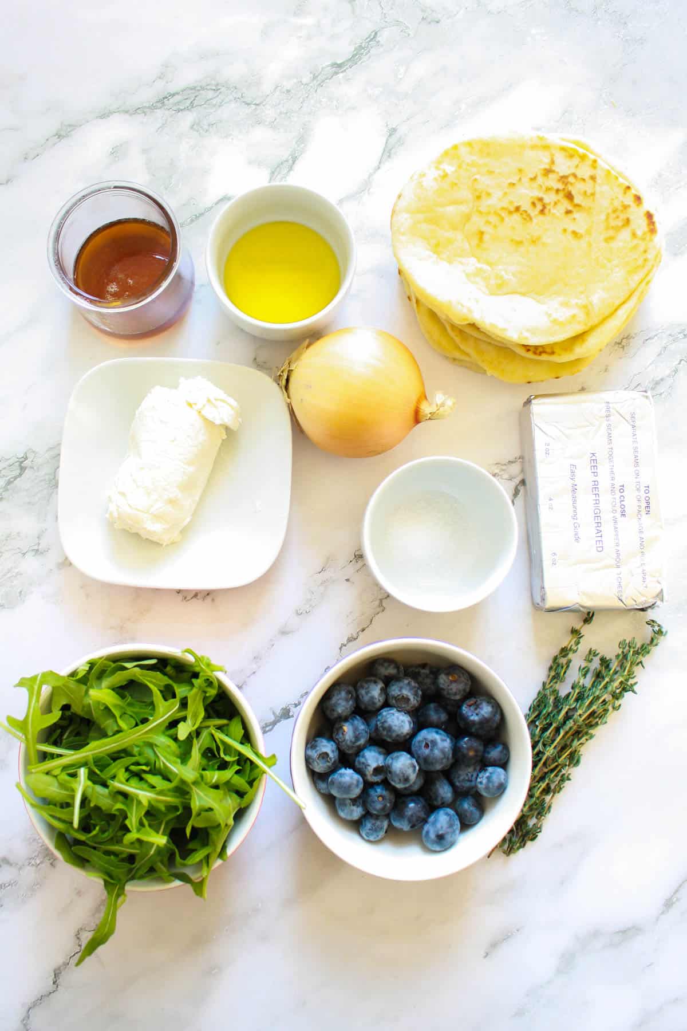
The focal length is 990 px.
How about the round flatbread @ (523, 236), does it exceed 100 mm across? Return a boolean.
True
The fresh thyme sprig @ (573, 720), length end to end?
About 150 mm.
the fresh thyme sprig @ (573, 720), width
About 38 mm.
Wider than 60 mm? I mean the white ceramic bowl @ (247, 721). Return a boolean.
True
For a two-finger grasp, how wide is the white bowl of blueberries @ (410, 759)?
About 122 mm.
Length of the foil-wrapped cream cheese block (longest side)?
About 120 mm.
